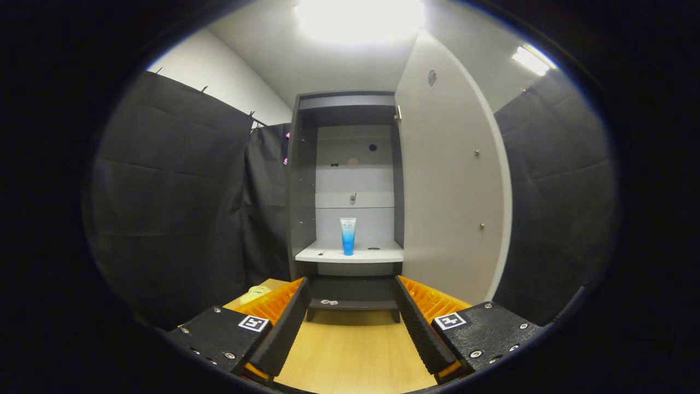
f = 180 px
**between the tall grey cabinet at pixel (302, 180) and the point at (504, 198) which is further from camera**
The tall grey cabinet at pixel (302, 180) is deeper.

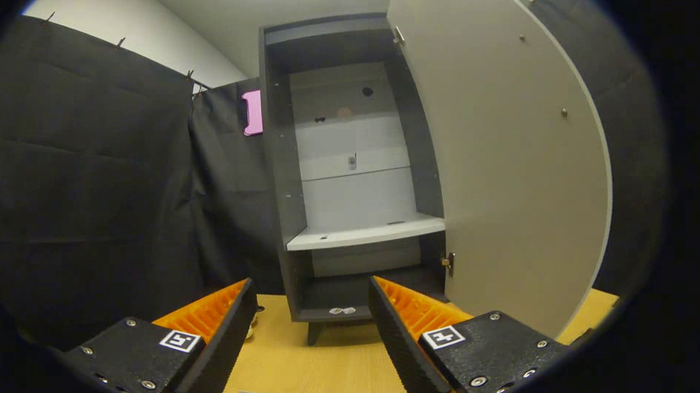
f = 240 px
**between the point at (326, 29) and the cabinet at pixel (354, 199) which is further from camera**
The cabinet at pixel (354, 199) is deeper.

